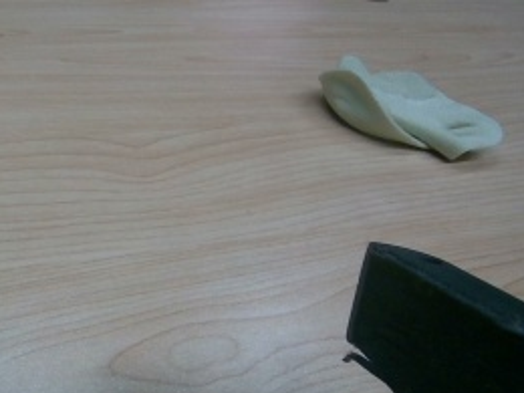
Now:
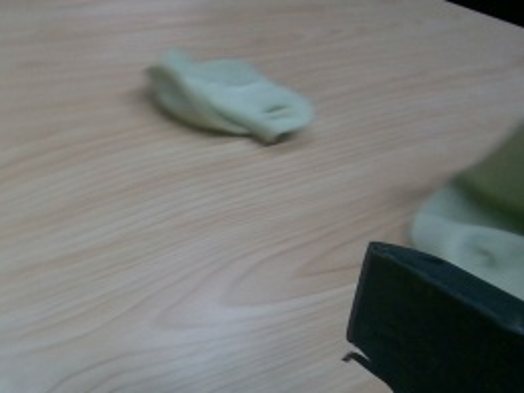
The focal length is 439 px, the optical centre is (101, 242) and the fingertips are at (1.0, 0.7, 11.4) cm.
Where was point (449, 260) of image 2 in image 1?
out of view
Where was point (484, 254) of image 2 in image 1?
out of view
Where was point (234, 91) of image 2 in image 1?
[413, 104]
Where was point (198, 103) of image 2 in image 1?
[380, 112]
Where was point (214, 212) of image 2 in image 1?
[402, 219]
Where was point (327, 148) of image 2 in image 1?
[515, 172]
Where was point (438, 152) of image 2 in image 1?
out of view
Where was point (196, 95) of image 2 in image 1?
[379, 104]
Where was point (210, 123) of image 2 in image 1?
[391, 133]
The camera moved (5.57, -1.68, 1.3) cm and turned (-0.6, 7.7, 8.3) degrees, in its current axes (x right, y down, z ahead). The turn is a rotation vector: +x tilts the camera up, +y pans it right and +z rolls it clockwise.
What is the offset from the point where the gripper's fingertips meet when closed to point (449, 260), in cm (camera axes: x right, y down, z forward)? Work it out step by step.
In image 1: out of view, so can't triangulate
Estimated depth ≈ 18.9 cm
Right of the camera ≈ 15.2 cm
Down from the camera ≈ 0.8 cm
Offset = (right, down, depth) - fingertips = (15.2, 0.8, 18.9) - (1.0, 0.7, 11.4) = (14.2, 0.1, 7.5) cm
Would closing now pinch that exact spot? no
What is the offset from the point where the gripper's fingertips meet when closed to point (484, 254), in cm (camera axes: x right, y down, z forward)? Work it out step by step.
In image 1: out of view, so can't triangulate
Estimated depth ≈ 18.5 cm
Right of the camera ≈ 16.4 cm
Down from the camera ≈ 0.5 cm
Offset = (right, down, depth) - fingertips = (16.4, 0.5, 18.5) - (1.0, 0.7, 11.4) = (15.4, -0.2, 7.1) cm
Would closing now pinch that exact spot? no
